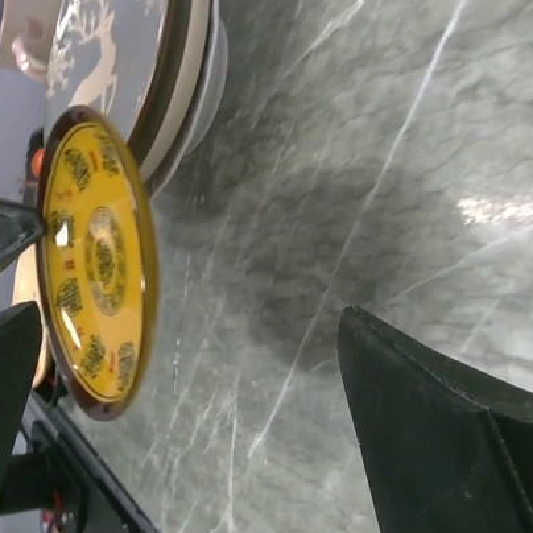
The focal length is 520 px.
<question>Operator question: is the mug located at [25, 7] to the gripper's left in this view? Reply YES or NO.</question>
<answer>YES</answer>
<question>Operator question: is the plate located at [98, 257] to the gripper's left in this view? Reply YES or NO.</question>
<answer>YES</answer>
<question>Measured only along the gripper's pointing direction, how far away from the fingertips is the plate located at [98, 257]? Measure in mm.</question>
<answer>92 millimetres</answer>
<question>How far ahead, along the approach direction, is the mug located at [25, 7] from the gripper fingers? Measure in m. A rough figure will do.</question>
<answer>0.40 metres</answer>
